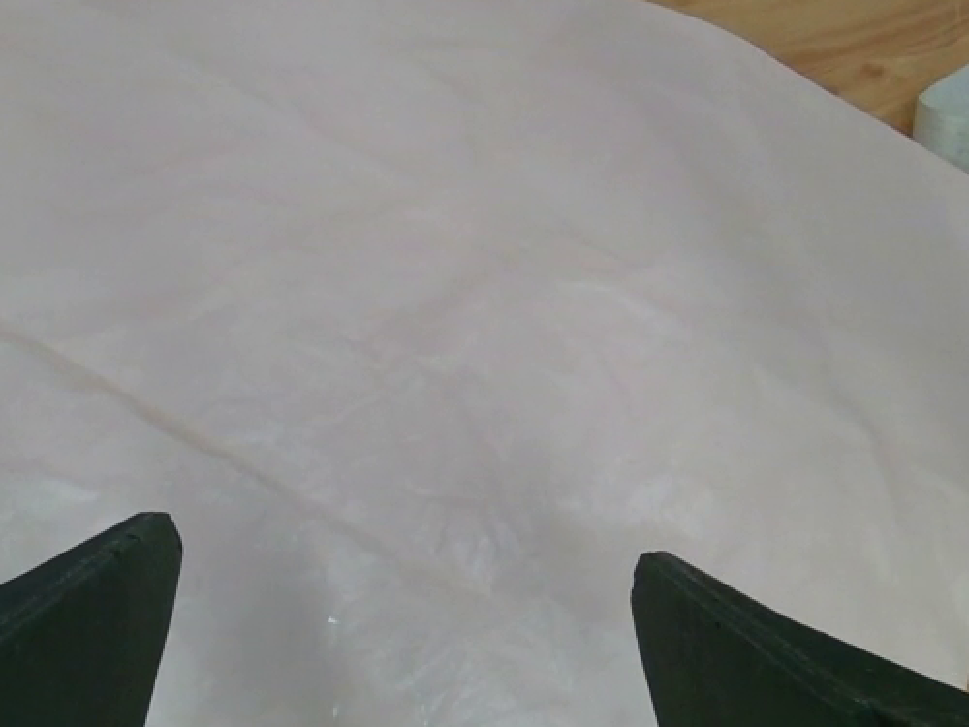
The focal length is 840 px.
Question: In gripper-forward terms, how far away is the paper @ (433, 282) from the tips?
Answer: 18.9 cm

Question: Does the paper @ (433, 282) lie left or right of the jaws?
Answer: right

